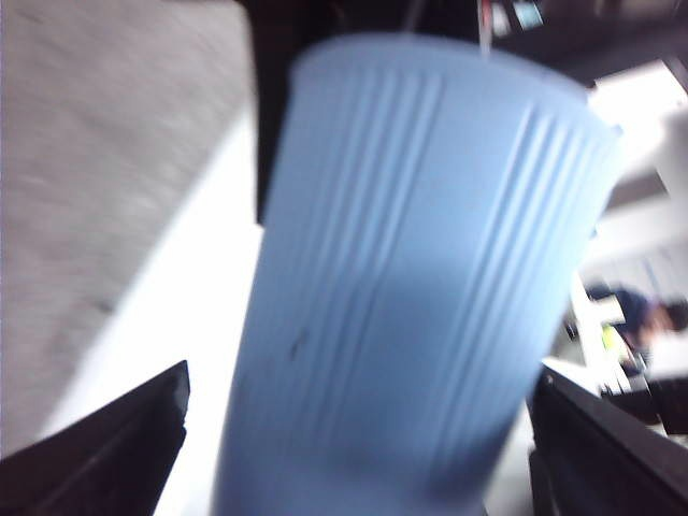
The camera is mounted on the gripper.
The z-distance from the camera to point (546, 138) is 8 cm.
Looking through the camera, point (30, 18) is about 26 cm away.
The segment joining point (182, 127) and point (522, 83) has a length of 30 cm.
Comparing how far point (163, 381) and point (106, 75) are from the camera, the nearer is point (163, 381).
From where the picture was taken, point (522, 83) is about 8 cm away.
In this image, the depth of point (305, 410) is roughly 9 cm.
